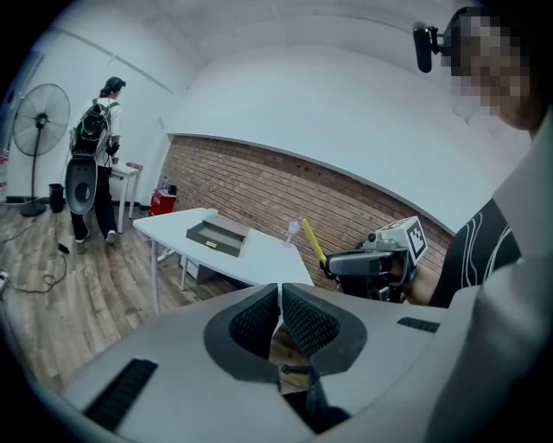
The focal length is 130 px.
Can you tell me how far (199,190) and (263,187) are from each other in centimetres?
87.5

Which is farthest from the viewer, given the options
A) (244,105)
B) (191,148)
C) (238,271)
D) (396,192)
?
(191,148)

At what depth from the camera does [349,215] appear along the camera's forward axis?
965 mm

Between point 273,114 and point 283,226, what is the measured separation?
3.371 ft

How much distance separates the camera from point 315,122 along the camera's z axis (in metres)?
0.895

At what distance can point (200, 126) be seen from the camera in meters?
1.281

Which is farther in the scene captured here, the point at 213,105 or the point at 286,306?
the point at 213,105

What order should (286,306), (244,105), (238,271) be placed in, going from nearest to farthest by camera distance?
(286,306) → (238,271) → (244,105)

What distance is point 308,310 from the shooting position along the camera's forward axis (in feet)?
0.228

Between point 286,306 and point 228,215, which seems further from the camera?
point 228,215

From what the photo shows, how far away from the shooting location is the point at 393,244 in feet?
0.560

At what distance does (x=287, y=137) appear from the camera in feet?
3.183

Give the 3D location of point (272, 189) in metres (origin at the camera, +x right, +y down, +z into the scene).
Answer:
(-0.038, -0.289, 1.159)

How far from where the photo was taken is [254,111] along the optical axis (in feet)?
3.444

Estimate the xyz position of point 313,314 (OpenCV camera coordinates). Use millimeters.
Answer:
(21, 55, 66)

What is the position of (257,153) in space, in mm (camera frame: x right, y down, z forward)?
(-186, -666, 1199)

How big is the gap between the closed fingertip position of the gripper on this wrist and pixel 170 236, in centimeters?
53.7

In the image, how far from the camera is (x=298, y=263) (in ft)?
2.293

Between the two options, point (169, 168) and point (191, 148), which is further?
point (169, 168)

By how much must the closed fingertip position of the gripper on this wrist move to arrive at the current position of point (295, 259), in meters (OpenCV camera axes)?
(0.105, 0.173, 0.640)

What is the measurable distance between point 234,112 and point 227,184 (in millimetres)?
805

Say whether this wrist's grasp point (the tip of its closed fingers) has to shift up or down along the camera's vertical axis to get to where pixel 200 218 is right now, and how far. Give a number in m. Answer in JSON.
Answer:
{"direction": "up", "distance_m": 0.069}

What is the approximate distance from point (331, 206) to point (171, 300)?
60.52 inches

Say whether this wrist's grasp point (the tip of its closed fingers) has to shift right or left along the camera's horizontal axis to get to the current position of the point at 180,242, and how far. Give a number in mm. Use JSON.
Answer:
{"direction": "left", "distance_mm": 378}

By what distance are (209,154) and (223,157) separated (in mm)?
252

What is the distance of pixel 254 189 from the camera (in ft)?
3.984

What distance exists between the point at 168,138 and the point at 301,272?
280.6cm
